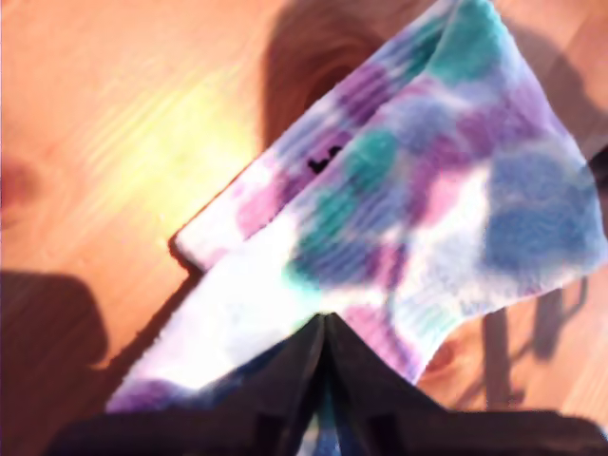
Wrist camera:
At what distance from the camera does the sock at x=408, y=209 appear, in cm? 14.1
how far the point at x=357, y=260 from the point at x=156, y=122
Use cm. 7.2
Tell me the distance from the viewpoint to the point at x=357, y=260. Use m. 0.137
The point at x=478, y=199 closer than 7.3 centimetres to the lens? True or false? False.
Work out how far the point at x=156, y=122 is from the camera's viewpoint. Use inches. 4.7
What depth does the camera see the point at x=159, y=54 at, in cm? 12.0
